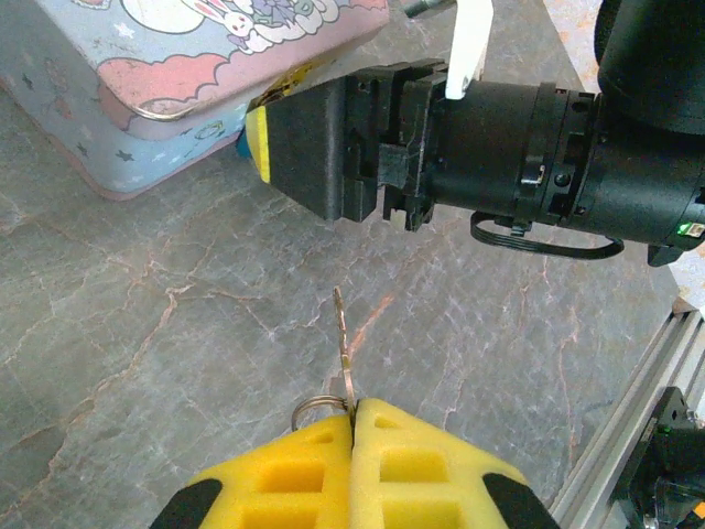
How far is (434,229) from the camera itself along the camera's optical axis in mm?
327

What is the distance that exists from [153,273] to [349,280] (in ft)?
0.37

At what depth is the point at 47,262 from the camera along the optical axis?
175 mm

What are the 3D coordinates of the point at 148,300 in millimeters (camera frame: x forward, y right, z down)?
(194, -89, 16)

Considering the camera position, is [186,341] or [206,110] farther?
[186,341]

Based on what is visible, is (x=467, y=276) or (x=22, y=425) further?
(x=467, y=276)

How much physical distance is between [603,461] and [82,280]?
419 millimetres

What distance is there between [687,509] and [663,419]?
88 millimetres

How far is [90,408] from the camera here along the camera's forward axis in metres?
0.17

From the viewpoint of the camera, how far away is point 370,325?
0.868ft

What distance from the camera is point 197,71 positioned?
0.15 m

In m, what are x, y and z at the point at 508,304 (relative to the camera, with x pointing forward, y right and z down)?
(0.355, 0.133, 0.032)

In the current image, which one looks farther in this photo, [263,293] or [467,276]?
[467,276]

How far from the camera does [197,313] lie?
0.673 feet

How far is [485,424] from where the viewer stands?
0.30m

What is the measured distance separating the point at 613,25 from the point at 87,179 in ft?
0.71

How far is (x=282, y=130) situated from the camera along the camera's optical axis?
0.18 metres

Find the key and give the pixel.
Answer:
[344, 336]
